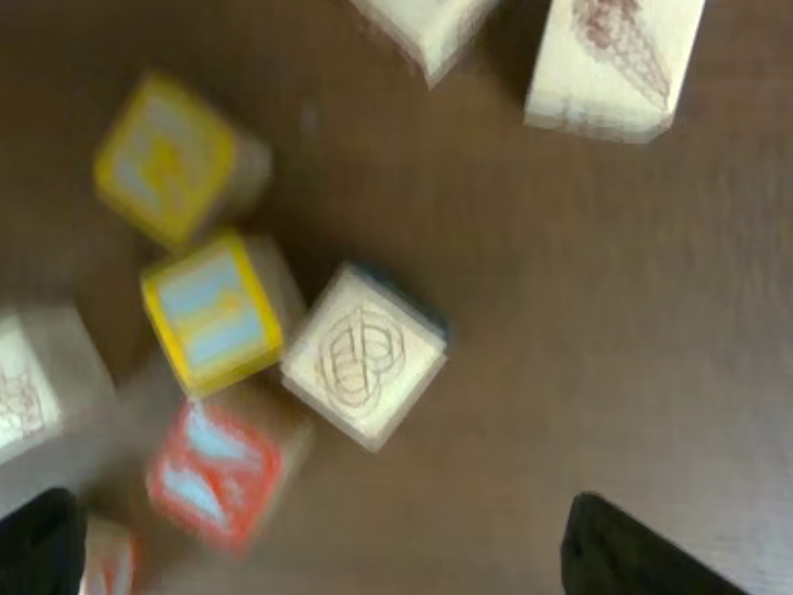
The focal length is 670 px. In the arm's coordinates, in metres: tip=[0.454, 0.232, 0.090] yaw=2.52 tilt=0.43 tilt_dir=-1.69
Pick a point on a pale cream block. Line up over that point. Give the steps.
Pale cream block: pixel (363, 355)
Going straight down, the gripper lands at: (383, 409)
Offset right in the picture ≈ -0.005 m
Offset up in the picture ≈ 0.012 m
Picture right, in the arm's axes = (cos(yaw), sin(yaw)) = (cos(2.52), sin(2.52)) = (-0.813, 0.582)
Picture up, in the arm's axes = (-sin(yaw), cos(yaw)) = (-0.582, -0.813)
Move = offset right × picture right + offset up × picture up = -0.005 × (-0.813, 0.582) + 0.012 × (-0.582, -0.813) = (-0.003, -0.013) m
New position = tip + move = (0.454, 0.232) + (-0.003, -0.013) = (0.451, 0.219) m
Length of the move = √((-0.003)² + (-0.013)²) = 0.013 m
Lined up before moving (within 0.02 m)? 0.013 < 0.02, so yes
